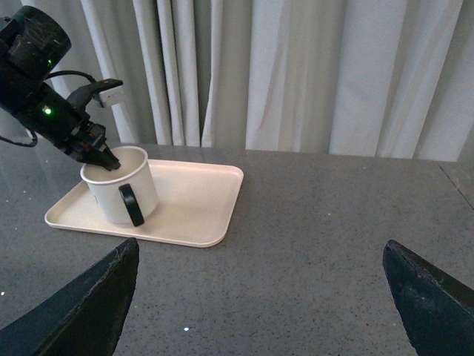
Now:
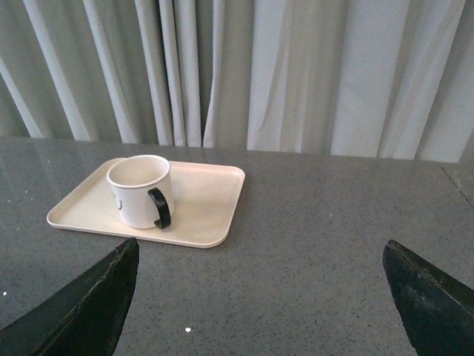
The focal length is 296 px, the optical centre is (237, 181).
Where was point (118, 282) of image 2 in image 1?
on the gripper
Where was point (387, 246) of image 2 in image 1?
on the gripper
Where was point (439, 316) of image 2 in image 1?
on the gripper
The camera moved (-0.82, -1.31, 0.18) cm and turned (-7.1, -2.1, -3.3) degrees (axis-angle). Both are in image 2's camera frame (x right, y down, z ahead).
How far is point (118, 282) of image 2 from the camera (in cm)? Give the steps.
In image 1: it moves with the camera, so can't triangulate
Depth ≈ 8.3 cm
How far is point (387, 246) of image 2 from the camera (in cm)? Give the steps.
In image 1: it moves with the camera, so can't triangulate
Depth ≈ 9.8 cm
